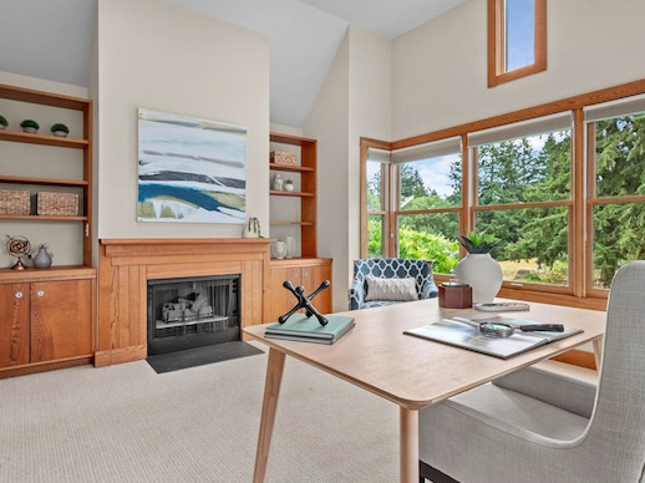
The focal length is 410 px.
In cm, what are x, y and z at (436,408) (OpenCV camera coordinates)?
(32, 47, 111)

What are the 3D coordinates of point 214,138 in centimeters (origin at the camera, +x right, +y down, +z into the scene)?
(-103, -98, 408)

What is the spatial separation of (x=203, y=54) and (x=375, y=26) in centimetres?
199

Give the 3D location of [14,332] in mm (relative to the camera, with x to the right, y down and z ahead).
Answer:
(-2324, 699, 3212)

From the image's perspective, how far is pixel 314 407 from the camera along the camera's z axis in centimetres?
253

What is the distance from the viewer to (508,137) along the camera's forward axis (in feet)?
12.7

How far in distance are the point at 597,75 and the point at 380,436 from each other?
323 cm

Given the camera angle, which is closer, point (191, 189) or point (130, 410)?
point (130, 410)

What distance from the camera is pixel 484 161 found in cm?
417

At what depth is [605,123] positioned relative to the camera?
3.30m

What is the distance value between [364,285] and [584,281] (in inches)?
75.8

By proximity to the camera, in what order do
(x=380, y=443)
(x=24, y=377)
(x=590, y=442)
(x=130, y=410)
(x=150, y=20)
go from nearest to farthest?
1. (x=590, y=442)
2. (x=380, y=443)
3. (x=130, y=410)
4. (x=24, y=377)
5. (x=150, y=20)

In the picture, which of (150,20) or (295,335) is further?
(150,20)

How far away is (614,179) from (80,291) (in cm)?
443

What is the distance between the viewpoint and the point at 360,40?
483cm

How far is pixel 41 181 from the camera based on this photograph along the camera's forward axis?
12.0 feet

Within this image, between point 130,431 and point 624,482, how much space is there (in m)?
2.31

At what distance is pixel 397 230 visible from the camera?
5064 mm

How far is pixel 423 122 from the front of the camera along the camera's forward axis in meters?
4.66

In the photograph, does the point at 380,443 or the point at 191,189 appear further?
the point at 191,189

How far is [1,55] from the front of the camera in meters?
3.72

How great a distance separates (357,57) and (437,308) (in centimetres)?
384

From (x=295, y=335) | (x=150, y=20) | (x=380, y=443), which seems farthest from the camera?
(x=150, y=20)
